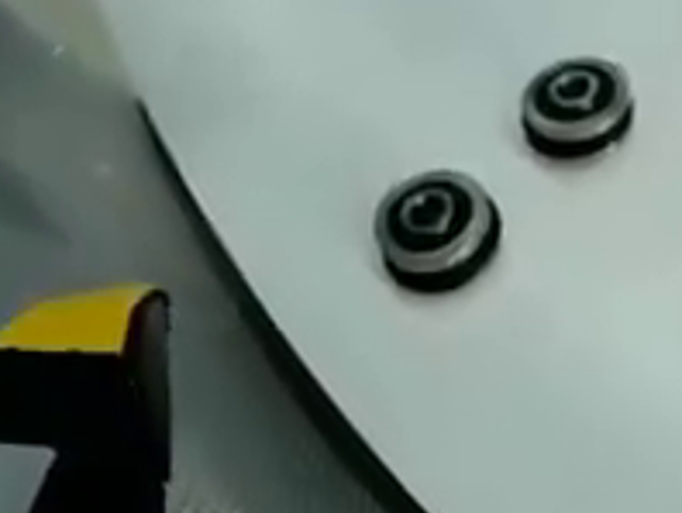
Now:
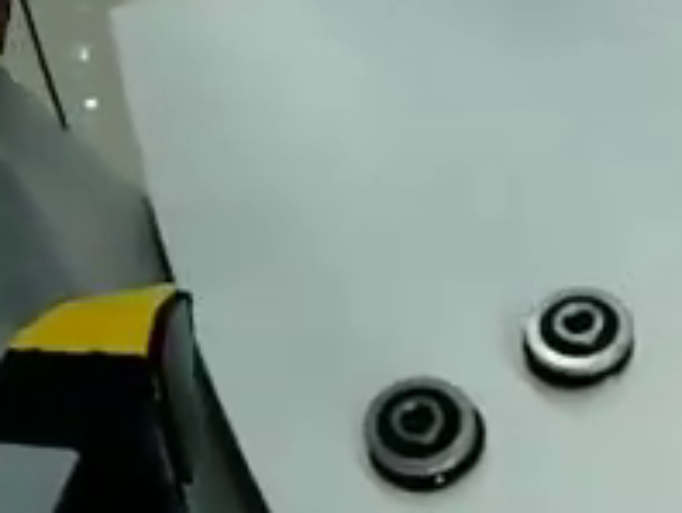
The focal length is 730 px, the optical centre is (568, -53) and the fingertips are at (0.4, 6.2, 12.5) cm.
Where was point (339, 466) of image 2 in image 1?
[351, 274]
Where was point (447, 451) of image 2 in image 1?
[461, 239]
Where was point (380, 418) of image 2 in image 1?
[389, 217]
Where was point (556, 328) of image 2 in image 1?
[552, 98]
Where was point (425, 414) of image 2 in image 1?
[435, 205]
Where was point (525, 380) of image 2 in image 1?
[526, 155]
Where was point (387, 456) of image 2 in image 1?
[400, 255]
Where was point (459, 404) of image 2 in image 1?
[470, 192]
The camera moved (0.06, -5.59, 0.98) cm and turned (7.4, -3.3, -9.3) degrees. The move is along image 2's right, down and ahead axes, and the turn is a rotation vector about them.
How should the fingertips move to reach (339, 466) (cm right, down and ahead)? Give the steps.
Match in image 1: (351, 274)
Lens distortion: too large to triangulate
Depth by eye: about 21.1 cm
Right of the camera: about -8.5 cm
Down from the camera: about 19.3 cm
Offset = (right, down, depth) - fingertips = (-8.5, 19.3, 21.1) - (0.4, 6.2, 12.5) = (-8.9, 13.1, 8.6) cm
Would the fingertips close on that exact spot? no
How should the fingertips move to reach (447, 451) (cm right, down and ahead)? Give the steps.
Match in image 1: (461, 239)
Lens distortion: too large to triangulate
Depth by eye: about 20.6 cm
Right of the camera: about -4.2 cm
Down from the camera: about 17.4 cm
Offset = (right, down, depth) - fingertips = (-4.2, 17.4, 20.6) - (0.4, 6.2, 12.5) = (-4.6, 11.2, 8.1) cm
Would the fingertips close on that exact spot? no
